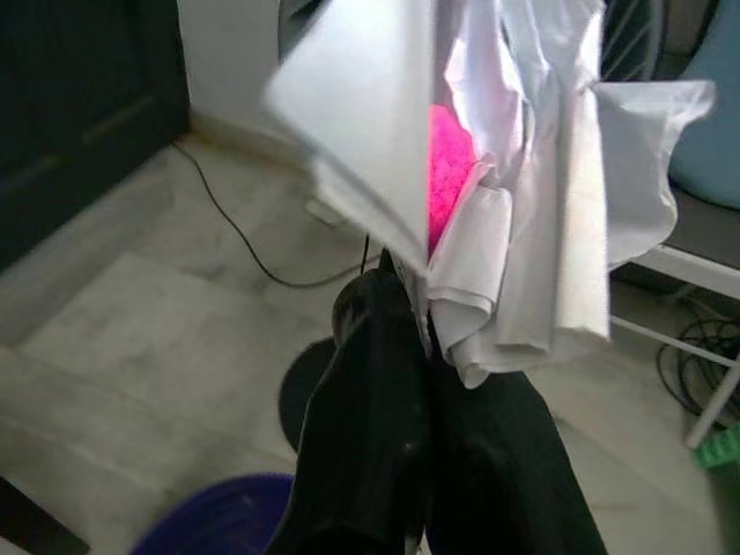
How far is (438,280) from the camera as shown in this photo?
0.207 feet

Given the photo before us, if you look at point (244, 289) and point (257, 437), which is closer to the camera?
point (257, 437)

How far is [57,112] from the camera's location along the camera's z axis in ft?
3.032

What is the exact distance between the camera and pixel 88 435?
794mm

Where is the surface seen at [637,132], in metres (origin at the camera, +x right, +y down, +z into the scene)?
(0.039, -0.020, 0.068)

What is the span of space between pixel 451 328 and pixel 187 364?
0.889m

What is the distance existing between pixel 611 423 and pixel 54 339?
105.0 centimetres

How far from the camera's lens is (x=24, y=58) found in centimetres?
83.6

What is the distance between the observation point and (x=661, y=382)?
98.2 cm

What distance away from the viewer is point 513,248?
0.212 feet

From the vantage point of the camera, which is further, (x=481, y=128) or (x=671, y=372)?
(x=671, y=372)

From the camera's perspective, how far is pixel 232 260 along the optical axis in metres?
1.033

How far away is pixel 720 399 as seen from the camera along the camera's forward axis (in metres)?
0.862

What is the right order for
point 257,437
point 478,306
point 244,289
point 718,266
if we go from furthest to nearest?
1. point 244,289
2. point 257,437
3. point 718,266
4. point 478,306

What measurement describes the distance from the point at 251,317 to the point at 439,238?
36.01 inches

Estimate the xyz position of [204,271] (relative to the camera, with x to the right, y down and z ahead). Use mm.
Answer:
(-352, -4, 1001)

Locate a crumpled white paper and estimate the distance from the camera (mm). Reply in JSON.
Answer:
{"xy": [526, 186], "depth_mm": 69}
